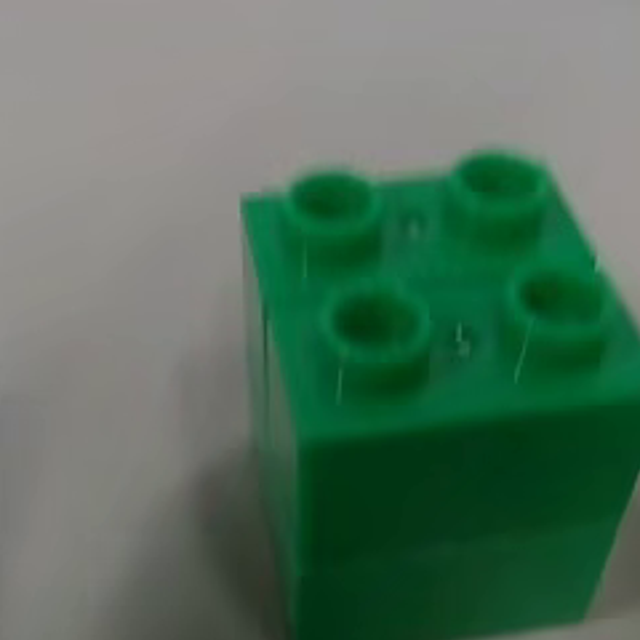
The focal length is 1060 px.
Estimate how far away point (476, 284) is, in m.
0.098
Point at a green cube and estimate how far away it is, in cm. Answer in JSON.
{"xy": [462, 388], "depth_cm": 9.0}
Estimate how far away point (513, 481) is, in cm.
9.4
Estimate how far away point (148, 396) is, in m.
0.132
